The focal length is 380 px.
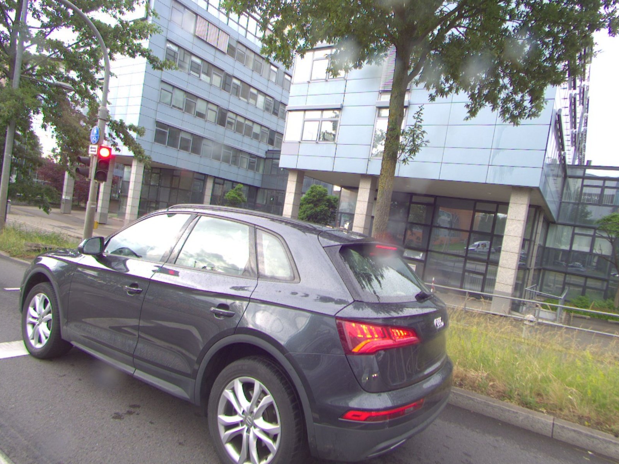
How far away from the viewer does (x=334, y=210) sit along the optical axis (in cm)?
3163

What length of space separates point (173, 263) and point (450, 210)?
2243 cm

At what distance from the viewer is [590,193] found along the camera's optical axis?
102 feet

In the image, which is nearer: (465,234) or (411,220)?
(465,234)

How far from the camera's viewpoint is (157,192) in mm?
41692

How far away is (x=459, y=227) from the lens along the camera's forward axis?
22.9 meters

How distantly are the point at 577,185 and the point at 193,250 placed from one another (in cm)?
3137

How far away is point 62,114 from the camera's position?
44.2 ft

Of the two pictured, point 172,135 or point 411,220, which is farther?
point 172,135

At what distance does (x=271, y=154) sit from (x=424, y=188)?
26.2m

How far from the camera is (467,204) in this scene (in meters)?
22.6

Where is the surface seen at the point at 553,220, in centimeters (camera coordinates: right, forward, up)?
(1759, 2682, 77)

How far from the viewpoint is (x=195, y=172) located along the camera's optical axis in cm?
3808

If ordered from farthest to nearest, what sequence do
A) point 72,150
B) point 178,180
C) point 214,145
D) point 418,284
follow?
point 178,180
point 214,145
point 72,150
point 418,284

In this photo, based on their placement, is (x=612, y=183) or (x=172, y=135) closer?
(x=612, y=183)

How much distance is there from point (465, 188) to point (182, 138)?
26.7 metres

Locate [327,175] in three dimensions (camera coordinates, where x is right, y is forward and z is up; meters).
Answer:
(1.09, 23.04, 3.26)

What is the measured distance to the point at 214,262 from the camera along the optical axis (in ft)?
11.0

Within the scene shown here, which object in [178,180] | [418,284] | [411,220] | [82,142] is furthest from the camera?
[178,180]

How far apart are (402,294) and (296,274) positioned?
1.12 metres

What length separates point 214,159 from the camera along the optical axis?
39.4m

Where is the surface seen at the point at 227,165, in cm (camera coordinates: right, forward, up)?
(-854, 4058, 670)

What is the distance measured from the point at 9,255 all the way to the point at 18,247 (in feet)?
0.93
